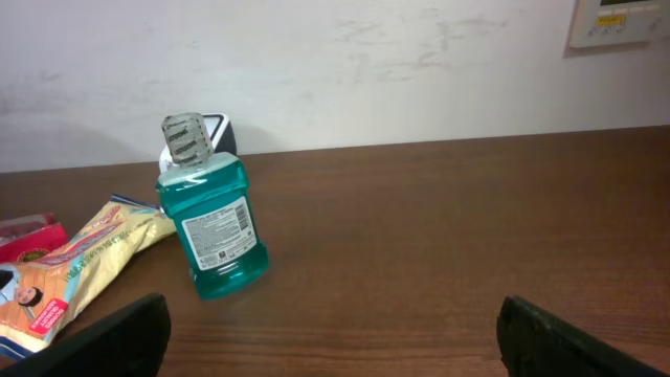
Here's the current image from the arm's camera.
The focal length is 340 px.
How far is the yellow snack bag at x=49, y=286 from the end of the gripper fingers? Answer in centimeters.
around 33.8 cm
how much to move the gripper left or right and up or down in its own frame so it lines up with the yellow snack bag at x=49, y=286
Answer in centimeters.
25.9 cm left, then 13.8 cm down
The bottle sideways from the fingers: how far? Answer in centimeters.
10.7 cm left
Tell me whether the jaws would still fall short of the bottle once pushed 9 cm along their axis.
yes
